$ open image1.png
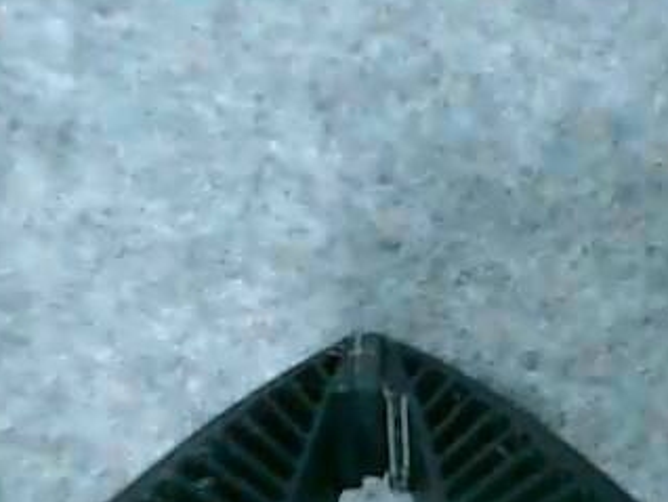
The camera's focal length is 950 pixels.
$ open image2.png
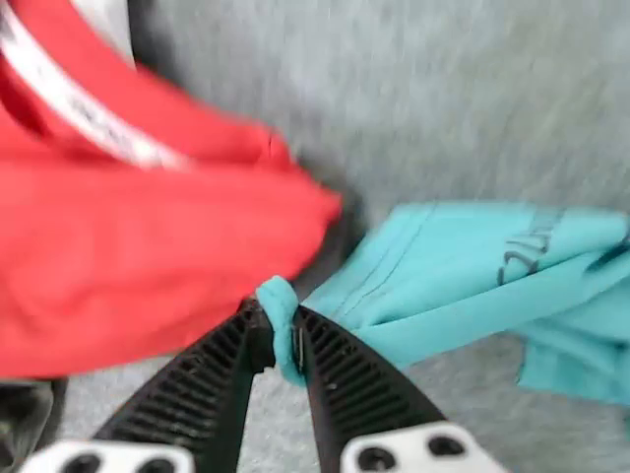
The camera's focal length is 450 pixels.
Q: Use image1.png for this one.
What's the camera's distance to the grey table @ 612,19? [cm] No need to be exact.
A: 11 centimetres
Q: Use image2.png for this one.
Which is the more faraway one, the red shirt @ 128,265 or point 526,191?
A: point 526,191
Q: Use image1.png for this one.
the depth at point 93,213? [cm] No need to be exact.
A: 12 centimetres
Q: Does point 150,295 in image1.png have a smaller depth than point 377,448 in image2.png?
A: nope
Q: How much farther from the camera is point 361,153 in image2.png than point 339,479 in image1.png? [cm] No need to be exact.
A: 10 centimetres
